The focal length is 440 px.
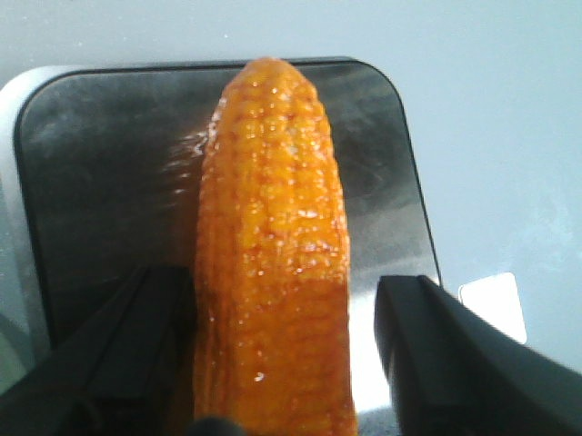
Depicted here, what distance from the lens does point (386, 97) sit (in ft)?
0.592

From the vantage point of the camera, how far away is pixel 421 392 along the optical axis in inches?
2.95

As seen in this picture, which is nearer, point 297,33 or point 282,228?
point 282,228

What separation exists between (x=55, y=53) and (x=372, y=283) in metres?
0.142

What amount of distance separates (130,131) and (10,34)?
66 millimetres

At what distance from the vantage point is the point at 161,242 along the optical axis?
0.443 feet

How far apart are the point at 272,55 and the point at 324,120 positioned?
8.6 cm

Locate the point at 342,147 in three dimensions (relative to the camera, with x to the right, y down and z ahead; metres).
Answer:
(0.019, -0.019, 0.168)

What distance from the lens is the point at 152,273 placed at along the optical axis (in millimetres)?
106

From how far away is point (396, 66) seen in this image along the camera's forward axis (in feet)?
0.777

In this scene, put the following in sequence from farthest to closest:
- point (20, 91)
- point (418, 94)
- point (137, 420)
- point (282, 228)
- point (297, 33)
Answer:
point (418, 94) → point (297, 33) → point (20, 91) → point (282, 228) → point (137, 420)

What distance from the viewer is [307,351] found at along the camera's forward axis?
4.18 inches

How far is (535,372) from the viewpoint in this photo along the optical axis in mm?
71

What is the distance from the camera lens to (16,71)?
0.157m

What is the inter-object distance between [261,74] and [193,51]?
0.068m

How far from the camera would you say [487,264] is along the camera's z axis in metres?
0.246

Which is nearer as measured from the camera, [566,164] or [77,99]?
[77,99]

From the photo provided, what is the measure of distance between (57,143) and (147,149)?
24 mm

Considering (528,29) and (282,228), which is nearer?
(282,228)

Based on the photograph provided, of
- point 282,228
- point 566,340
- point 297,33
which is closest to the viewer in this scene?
point 282,228

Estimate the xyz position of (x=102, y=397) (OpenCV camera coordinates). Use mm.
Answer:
(-30, 31, 70)

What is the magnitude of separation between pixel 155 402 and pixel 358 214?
0.348 ft

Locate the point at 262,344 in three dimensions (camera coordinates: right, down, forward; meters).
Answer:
(-0.007, 0.034, 0.103)
